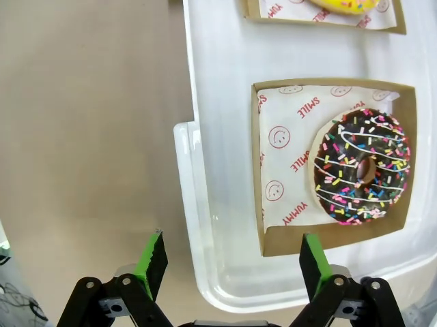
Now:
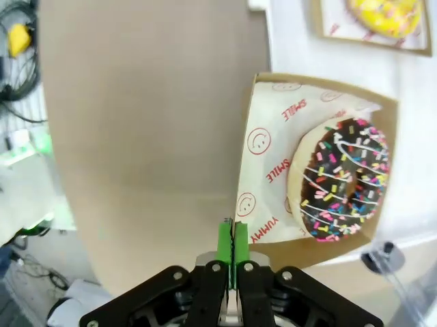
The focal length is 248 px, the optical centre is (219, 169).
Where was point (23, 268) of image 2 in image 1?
[4, 296]
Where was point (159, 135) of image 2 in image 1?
[76, 155]
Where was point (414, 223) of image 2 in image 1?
[402, 246]
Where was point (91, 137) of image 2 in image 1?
[16, 159]
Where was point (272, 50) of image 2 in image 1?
[194, 42]
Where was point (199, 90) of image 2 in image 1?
[114, 99]
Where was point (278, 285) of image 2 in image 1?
on the gripper
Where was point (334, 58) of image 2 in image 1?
[276, 45]
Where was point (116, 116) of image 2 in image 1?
[36, 135]
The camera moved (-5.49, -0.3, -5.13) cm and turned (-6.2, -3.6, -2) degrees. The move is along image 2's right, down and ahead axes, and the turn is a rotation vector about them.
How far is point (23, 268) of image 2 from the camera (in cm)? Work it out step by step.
Same point in image 1: (4, 296)
Lens distortion: too large to triangulate
Estimated depth ≈ 171.6 cm
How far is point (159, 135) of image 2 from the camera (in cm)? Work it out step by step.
Same point in image 1: (76, 155)
Lens distortion: too large to triangulate
Estimated depth ≈ 26.2 cm
